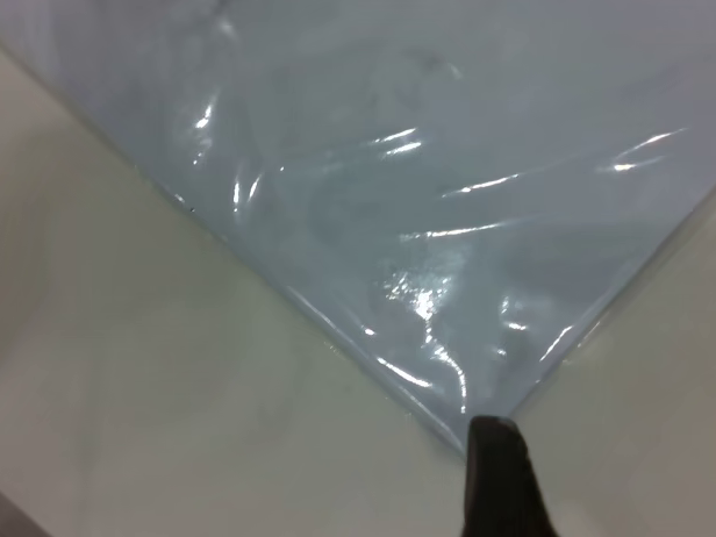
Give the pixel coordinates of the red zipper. I can't spot any red zipper.
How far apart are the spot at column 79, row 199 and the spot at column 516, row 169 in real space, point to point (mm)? That's roughly 199 mm.
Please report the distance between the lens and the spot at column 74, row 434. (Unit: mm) The depth is 331 mm.
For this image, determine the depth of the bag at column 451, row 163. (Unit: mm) It's about 300 mm away.
